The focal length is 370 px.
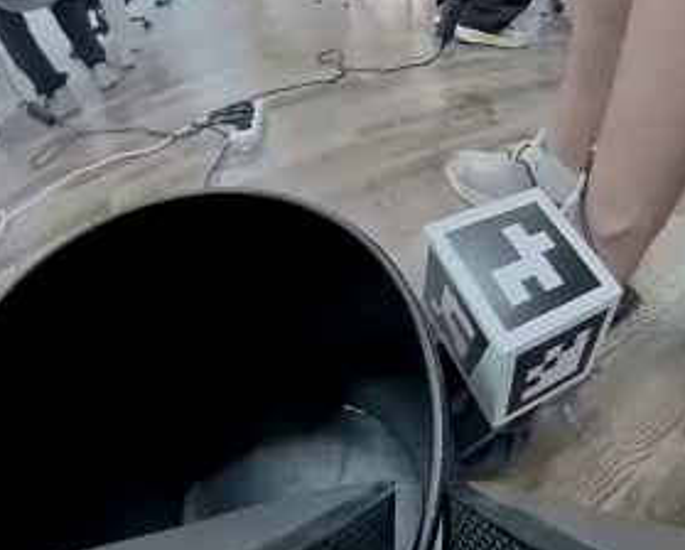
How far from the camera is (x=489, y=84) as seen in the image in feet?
2.918

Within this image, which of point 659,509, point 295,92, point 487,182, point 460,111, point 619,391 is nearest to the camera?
point 659,509

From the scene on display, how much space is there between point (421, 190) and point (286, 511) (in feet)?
1.869

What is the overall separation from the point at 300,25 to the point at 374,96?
3.463 ft

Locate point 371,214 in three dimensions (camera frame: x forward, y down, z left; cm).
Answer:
(57.2, -9.4, -4.4)

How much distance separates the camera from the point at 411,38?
49.93 inches

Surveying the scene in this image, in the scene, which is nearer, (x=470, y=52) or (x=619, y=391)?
(x=619, y=391)

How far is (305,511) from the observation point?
8.7 cm

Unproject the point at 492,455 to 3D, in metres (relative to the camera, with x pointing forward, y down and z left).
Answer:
(0.259, 0.146, -0.116)

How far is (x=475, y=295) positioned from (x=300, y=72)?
1167 mm

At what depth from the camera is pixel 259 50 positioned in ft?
4.515

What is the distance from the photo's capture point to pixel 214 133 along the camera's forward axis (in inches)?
33.94

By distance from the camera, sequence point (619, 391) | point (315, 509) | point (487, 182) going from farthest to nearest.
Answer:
point (487, 182)
point (619, 391)
point (315, 509)

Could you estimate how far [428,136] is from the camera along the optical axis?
72.0cm

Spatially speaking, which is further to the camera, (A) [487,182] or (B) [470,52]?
(B) [470,52]

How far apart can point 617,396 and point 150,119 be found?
1256 mm

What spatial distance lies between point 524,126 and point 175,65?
1.432 metres

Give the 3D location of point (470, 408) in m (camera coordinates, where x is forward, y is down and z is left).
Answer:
(0.235, 0.093, -0.086)

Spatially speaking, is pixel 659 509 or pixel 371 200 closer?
pixel 659 509

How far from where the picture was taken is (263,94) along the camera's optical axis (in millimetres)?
1000

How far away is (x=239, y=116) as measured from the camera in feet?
2.695

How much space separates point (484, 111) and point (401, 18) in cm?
110.6

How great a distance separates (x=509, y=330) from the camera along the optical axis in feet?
0.415
